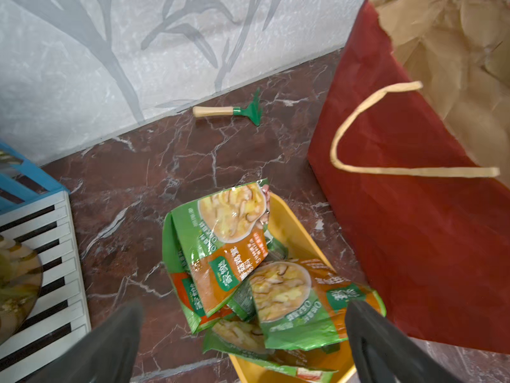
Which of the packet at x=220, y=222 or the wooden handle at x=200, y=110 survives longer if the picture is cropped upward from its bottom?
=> the wooden handle
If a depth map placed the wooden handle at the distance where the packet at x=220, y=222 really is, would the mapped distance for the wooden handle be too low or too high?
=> too low
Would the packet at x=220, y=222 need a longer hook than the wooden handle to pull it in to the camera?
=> no
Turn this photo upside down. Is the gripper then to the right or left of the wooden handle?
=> left
